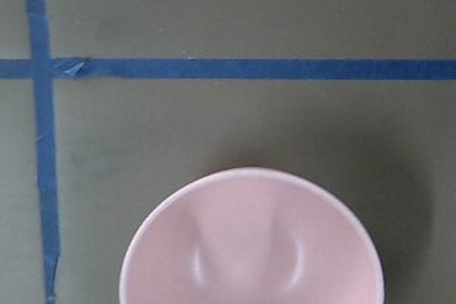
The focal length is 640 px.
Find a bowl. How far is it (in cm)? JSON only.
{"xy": [252, 277], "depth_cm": 33.8}
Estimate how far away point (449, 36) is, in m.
0.306
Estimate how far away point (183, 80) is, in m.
0.317
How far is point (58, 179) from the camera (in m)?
0.334
